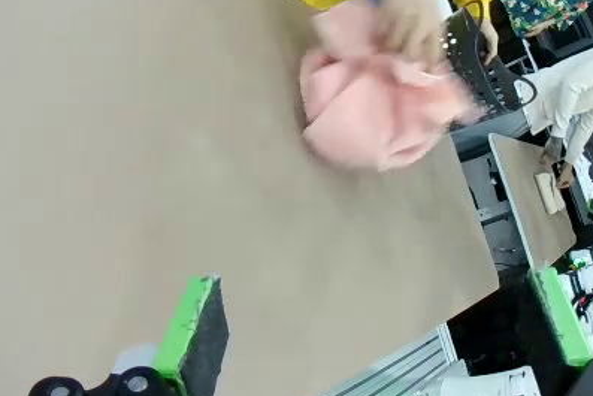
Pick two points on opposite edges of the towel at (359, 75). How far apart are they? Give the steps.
True size ≈ 26.1 cm
Edge pixels: (318, 14), (417, 159)
Apparent size = sqrt((417 - 318)^2 + (159 - 14)^2) = 176 px
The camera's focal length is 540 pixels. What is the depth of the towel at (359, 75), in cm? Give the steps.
Distance = focal length * true size / apparent size = 540 * 26.1 / 176 = 80.1 cm
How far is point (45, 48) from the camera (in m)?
0.43
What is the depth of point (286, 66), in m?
0.78
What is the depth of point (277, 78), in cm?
74.9
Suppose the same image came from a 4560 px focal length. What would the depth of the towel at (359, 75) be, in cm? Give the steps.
Distance = focal length * true size / apparent size = 4560 * 26.1 / 176 = 676.2 cm
